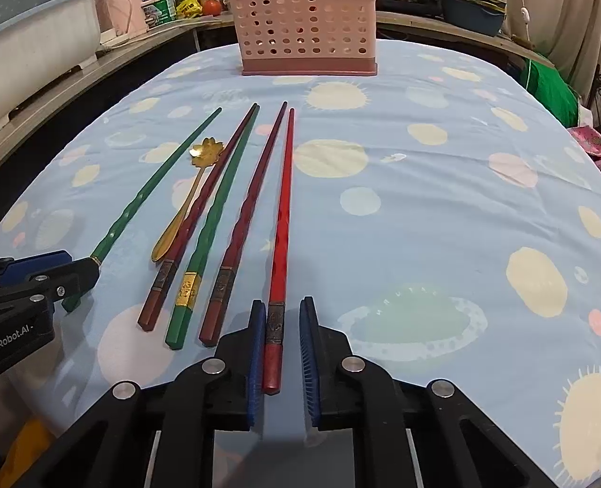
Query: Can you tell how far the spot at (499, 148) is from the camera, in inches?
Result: 8.1 in.
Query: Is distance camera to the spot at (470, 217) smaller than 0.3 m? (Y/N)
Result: Y.
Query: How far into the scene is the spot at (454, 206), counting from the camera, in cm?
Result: 16.6 cm.
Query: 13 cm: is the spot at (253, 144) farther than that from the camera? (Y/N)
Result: Y.
